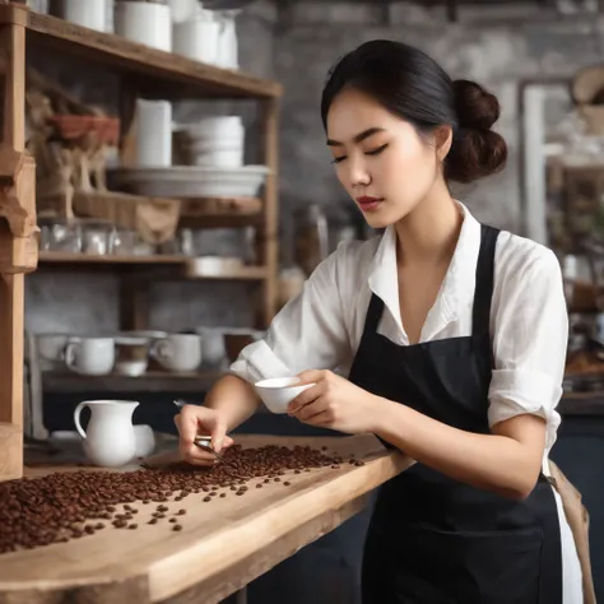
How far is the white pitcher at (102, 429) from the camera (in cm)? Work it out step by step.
Opposite edges: (106, 399), (106, 466)
True span: about 12.2 cm
Span in the image = 466 - 399 = 67 px
Focal length: about 1160 px
Depth = focal length * true span / span in the image = 1160 * 12.2 / 67 = 211.2 cm
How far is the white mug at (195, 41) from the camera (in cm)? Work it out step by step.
Opposite edges: (172, 41), (218, 41)
True span: about 14.4 cm
Span in the image = 218 - 172 = 46 px
Depth = focal length * true span / span in the image = 1160 * 14.4 / 46 = 363.1 cm
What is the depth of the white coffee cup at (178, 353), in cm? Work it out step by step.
Opposite edges: (149, 353), (201, 353)
True span: about 16.6 cm
Span in the image = 201 - 149 = 52 px
Depth = focal length * true span / span in the image = 1160 * 16.6 / 52 = 370.3 cm
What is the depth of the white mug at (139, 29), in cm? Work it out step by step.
Opposite edges: (114, 25), (171, 25)
True span: about 17.0 cm
Span in the image = 171 - 114 = 57 px
Depth = focal length * true span / span in the image = 1160 * 17.0 / 57 = 346.0 cm
